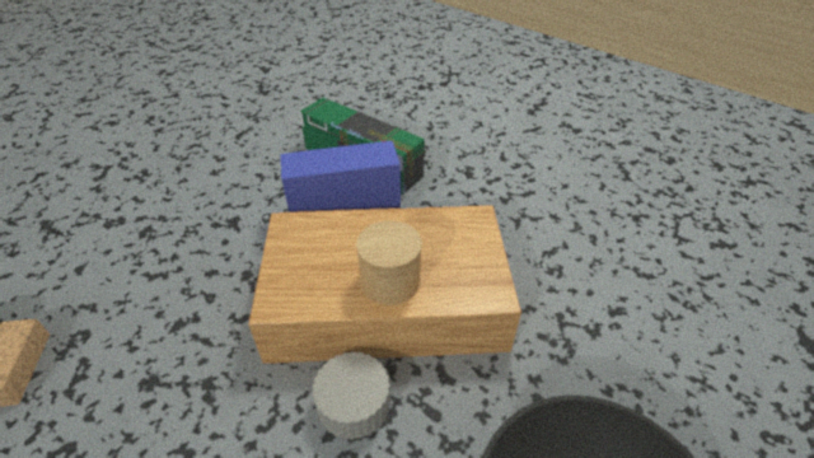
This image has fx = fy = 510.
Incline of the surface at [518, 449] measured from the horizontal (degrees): 55
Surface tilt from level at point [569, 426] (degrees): 56
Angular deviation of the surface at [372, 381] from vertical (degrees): 90
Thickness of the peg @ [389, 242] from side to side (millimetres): 40
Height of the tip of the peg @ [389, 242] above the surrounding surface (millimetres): 36
